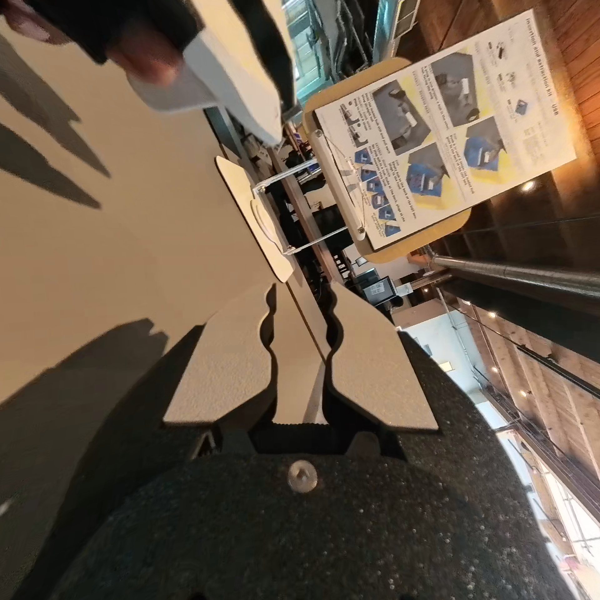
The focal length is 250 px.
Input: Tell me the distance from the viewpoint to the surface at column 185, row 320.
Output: The surface at column 185, row 320 sits about 189mm away.
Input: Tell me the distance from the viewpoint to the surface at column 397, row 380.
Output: The surface at column 397, row 380 sits about 75mm away.
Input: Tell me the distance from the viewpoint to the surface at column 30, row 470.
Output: The surface at column 30, row 470 sits about 89mm away.
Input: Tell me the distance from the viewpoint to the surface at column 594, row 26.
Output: The surface at column 594, row 26 sits about 2124mm away.
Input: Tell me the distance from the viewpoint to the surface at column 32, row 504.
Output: The surface at column 32, row 504 sits about 87mm away.
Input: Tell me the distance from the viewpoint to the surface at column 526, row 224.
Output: The surface at column 526, row 224 sits about 3476mm away.
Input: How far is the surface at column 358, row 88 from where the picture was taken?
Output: Maybe 467mm.
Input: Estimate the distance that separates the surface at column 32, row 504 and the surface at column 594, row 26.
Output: My estimate is 4054mm.
